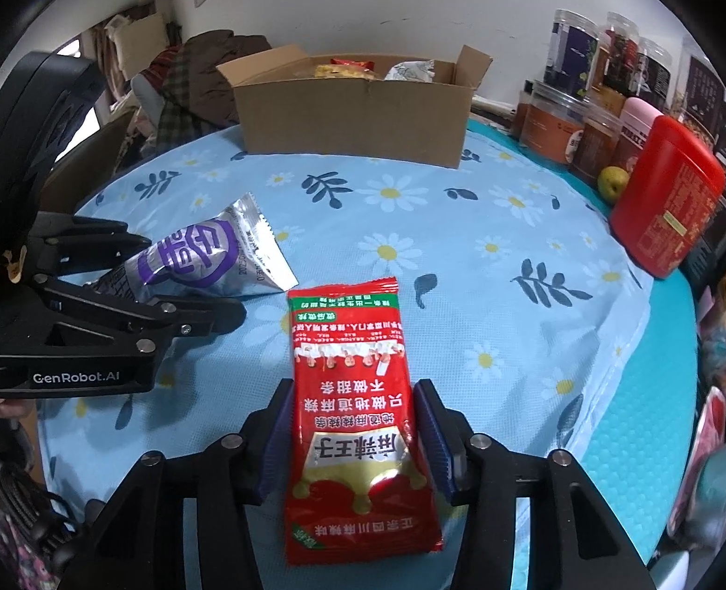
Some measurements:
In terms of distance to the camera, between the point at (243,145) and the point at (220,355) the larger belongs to the point at (243,145).
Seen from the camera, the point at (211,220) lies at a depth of 135 mm.
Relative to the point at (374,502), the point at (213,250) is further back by 38 mm.
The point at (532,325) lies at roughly 141 mm from the camera.
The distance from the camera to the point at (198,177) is 240 mm.
